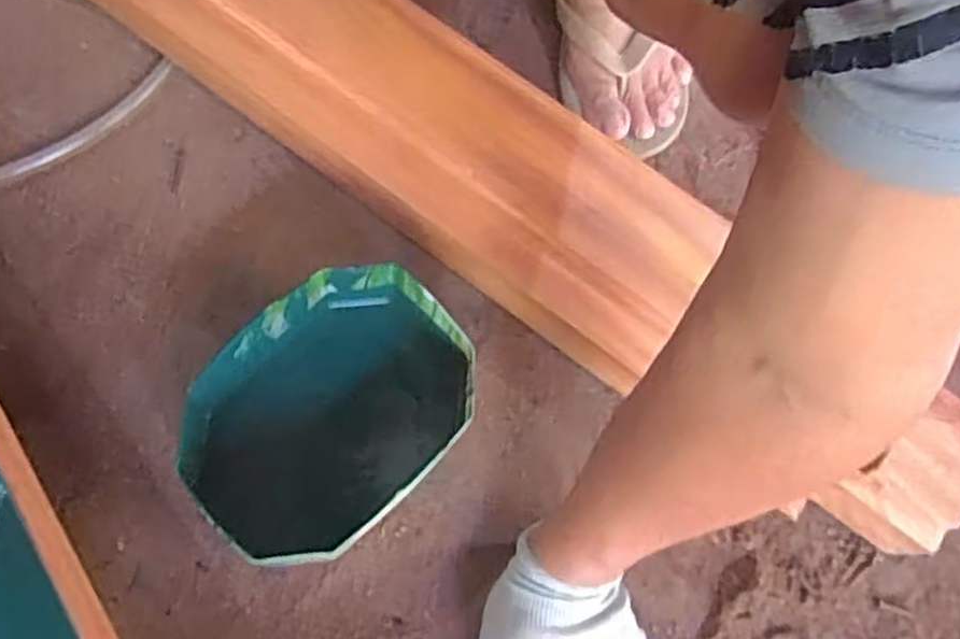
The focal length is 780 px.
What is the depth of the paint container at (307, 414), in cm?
51.9
